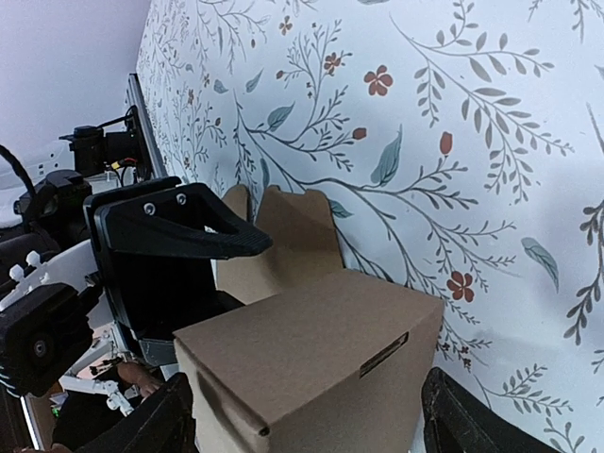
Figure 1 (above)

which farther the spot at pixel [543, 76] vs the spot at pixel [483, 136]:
The spot at pixel [483, 136]
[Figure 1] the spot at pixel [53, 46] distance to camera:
45 cm
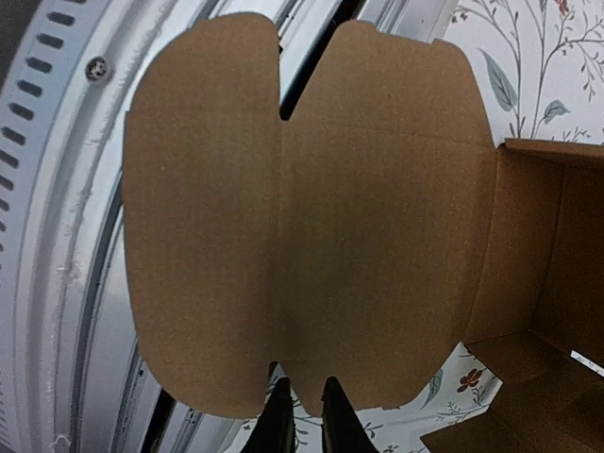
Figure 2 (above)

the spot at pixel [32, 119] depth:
10 cm
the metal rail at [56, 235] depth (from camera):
11 cm
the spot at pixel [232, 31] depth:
10 cm
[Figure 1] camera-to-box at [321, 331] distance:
12 cm
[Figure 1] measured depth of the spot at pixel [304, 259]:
21 cm
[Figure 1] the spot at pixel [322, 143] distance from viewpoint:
18 cm
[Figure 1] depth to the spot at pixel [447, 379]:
8 cm
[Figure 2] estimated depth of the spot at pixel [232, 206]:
12 cm
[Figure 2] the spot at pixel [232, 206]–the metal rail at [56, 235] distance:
8 cm
